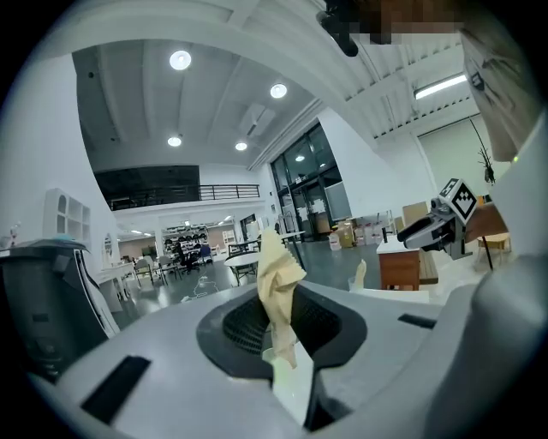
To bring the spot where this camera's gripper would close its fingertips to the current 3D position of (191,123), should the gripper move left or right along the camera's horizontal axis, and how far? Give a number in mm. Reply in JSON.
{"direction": "left", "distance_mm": 3802}

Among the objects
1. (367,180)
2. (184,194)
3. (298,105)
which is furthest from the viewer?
(184,194)

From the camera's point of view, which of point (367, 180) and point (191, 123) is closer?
point (367, 180)

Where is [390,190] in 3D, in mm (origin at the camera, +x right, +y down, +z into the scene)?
(3090, -736, 2745)

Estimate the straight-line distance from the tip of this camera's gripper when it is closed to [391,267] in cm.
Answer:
150.7

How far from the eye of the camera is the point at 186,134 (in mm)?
4848

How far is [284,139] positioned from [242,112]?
2.22 meters

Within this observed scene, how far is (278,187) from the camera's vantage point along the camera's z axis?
270.91 inches

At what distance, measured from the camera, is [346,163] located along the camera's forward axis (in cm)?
360.2

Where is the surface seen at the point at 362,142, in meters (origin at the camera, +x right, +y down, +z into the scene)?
(2.556, -2.215, 3.051)

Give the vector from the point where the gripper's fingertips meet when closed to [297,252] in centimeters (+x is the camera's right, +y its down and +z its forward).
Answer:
(41.6, 60.2, 229.4)

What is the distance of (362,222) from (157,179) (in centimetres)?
887.8

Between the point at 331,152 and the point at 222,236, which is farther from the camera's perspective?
the point at 222,236

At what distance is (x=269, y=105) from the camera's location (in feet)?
14.07

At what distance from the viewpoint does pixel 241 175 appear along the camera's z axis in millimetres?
7220

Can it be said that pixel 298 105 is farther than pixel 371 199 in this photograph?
Yes

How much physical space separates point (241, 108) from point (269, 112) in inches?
51.16

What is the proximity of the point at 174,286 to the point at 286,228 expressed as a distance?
5.27 meters

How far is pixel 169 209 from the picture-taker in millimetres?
4616

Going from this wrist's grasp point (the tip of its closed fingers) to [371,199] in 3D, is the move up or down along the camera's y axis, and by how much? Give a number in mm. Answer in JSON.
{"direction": "up", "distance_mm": 601}

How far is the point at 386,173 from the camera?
2745 mm

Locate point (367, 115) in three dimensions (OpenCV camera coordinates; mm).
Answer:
(1830, -2043, 1825)

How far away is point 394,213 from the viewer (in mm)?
2760

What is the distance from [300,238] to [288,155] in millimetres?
4144

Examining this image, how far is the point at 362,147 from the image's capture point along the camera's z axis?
10.121 feet

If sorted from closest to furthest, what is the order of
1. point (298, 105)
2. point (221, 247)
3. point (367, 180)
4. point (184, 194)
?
point (367, 180) → point (298, 105) → point (184, 194) → point (221, 247)

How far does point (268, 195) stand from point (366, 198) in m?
4.88
